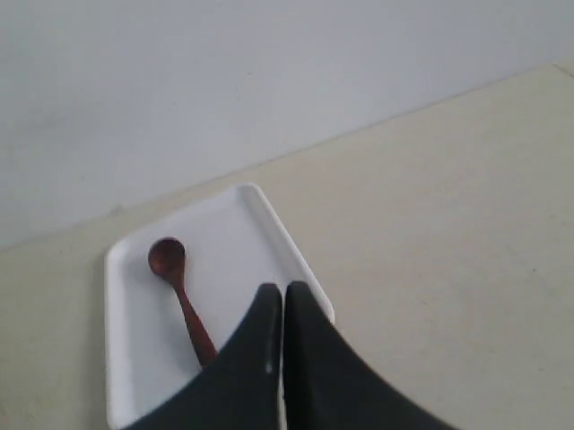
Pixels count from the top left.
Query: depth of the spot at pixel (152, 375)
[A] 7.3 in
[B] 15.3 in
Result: B
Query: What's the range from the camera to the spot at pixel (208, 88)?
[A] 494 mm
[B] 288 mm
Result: A
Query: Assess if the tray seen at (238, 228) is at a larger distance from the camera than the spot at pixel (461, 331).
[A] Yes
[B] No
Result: A
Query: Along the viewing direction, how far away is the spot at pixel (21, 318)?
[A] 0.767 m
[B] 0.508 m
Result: B
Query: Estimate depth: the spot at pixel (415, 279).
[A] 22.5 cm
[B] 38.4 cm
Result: B
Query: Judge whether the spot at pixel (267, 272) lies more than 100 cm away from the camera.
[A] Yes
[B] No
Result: B
